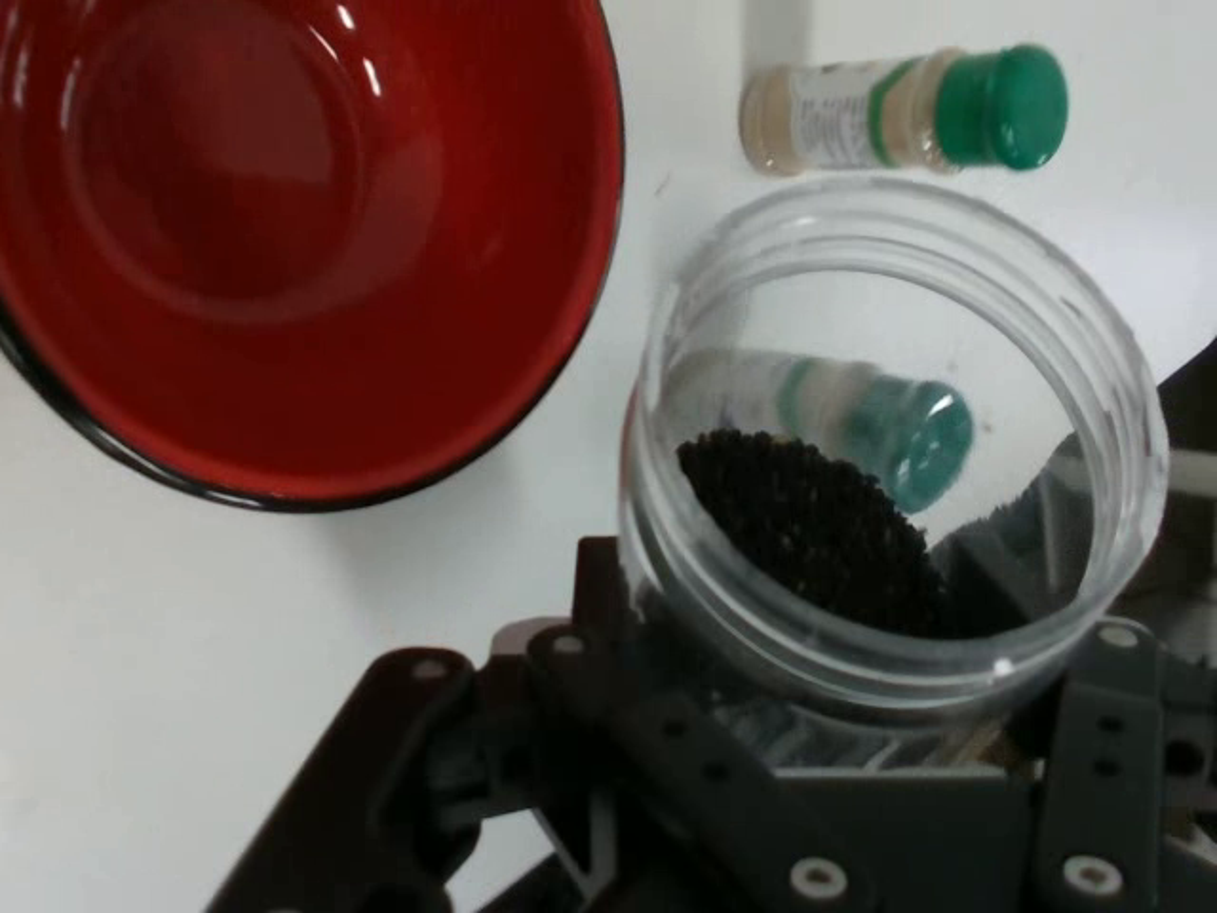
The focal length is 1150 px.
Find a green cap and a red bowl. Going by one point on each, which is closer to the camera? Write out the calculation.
Green cap: at (1003, 103), depth ≈ 33.4 cm
Red bowl: at (307, 229), depth ≈ 29.8 cm
Depths: 29.8 < 33.4
Closer to the camera: red bowl
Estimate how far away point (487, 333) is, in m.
0.29
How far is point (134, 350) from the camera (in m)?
0.25
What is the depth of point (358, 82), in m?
0.30
